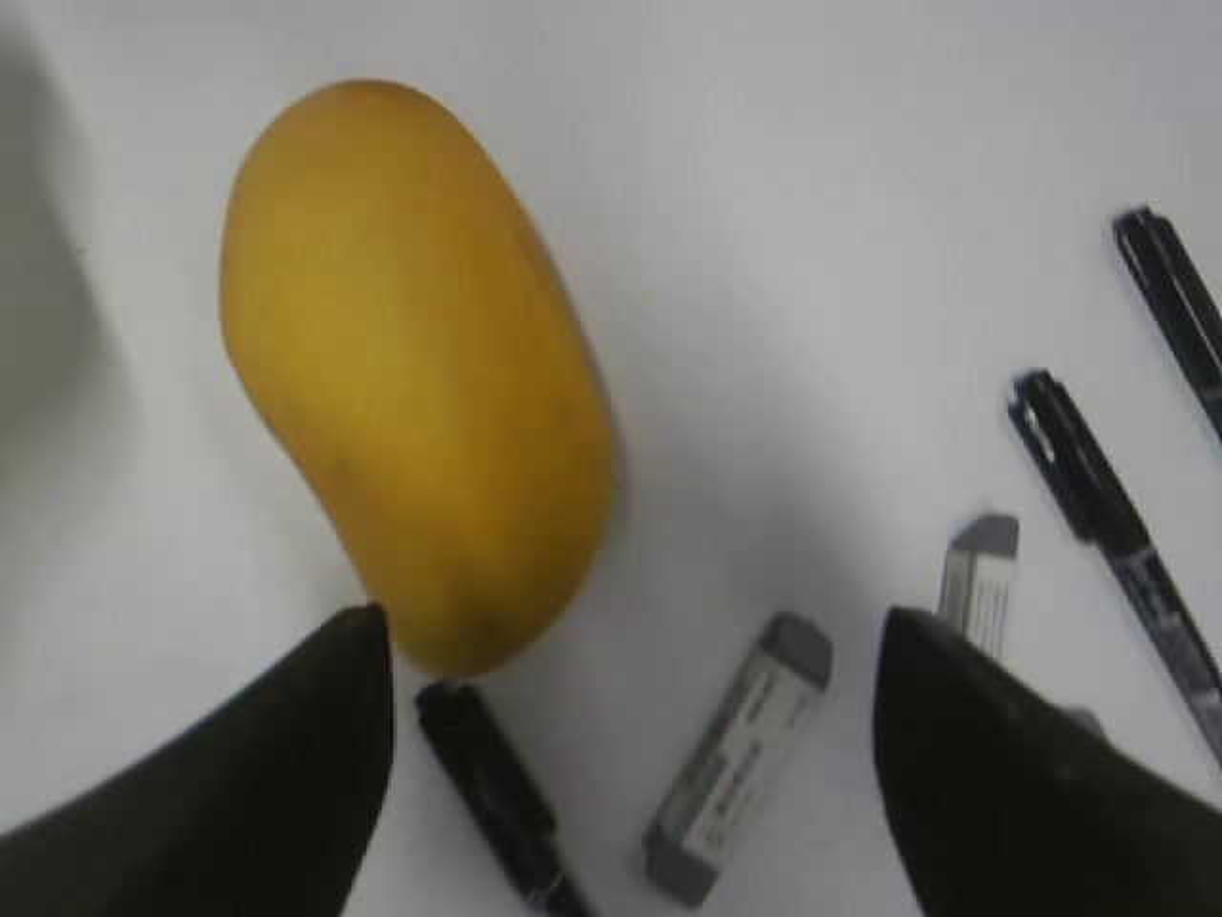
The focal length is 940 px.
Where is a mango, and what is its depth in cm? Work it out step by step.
Location: (405, 342)
Edges: (277, 121), (566, 602)
Size in pixels = √((566 - 277)² + (602 - 121)²) = 561 px
Physical size ≈ 11.3 cm
Depth = focal length × physical size / size in pixels = 940 × 11.3 / 561 = 18.9 cm
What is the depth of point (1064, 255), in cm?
24.9
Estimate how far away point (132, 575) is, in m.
0.213
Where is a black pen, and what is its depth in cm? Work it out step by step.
Location: (516, 820)
Edges: (476, 820), (534, 786)
Size in pixels = √((534 - 476)² + (820 - 786)²) = 67 px
Physical size ≈ 1.5 cm
Depth = focal length × physical size / size in pixels = 940 × 1.5 / 67 = 21.0 cm
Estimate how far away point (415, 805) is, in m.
0.217
